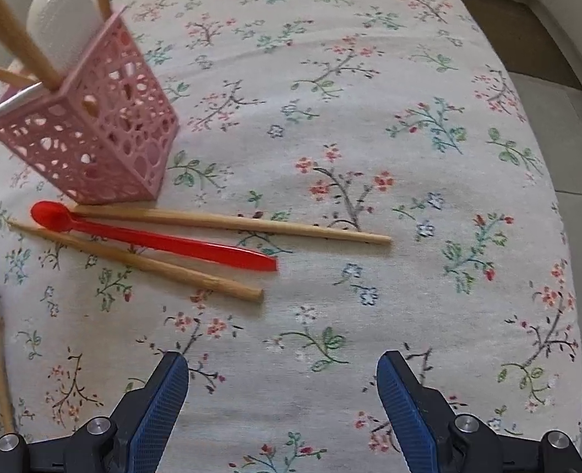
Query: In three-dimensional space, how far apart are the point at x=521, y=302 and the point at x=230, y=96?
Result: 22.7 cm
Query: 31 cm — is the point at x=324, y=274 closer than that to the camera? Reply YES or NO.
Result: YES
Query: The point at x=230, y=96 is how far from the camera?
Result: 22.7 cm
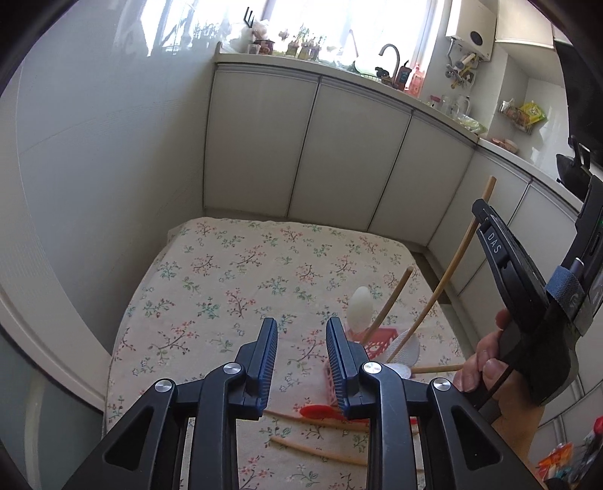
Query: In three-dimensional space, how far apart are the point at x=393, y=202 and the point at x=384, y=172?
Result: 16.9 cm
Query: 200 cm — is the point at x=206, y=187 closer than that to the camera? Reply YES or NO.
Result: YES
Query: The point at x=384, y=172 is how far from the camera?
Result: 92.6 cm
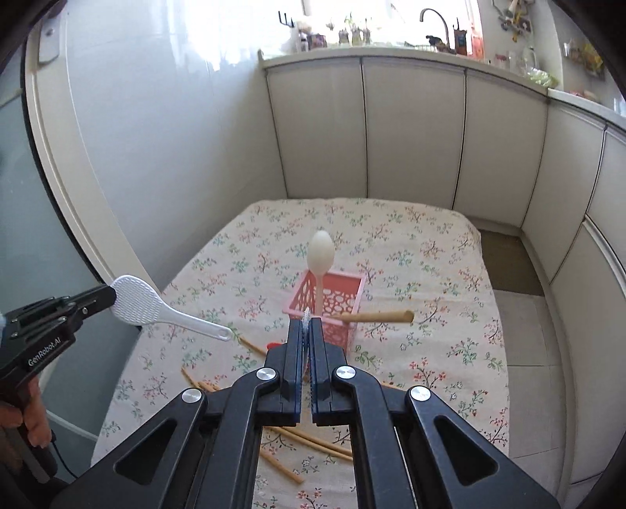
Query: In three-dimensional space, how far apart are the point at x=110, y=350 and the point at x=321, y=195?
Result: 105.2 cm
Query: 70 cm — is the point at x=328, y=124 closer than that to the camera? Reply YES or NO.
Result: NO
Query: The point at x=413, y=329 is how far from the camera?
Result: 32.4 cm
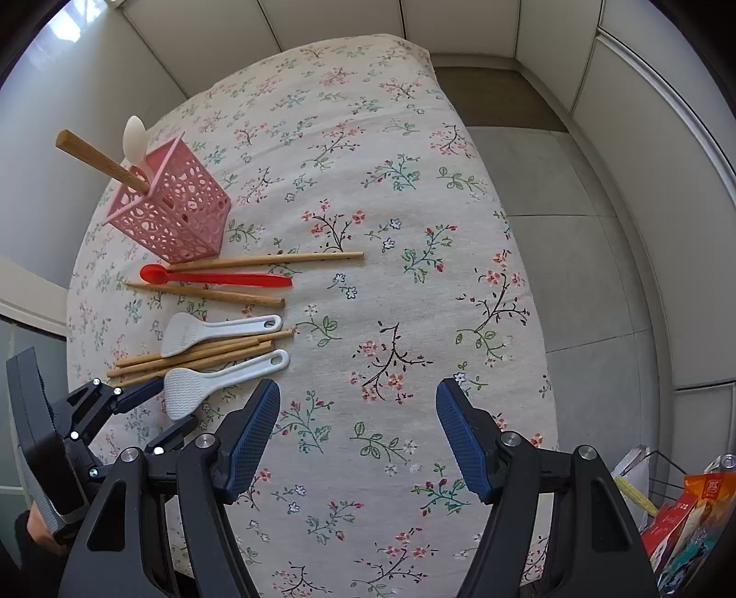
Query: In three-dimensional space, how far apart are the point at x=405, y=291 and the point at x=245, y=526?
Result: 24.0 cm
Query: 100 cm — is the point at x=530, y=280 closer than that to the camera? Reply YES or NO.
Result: YES
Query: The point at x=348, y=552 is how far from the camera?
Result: 15.9 cm
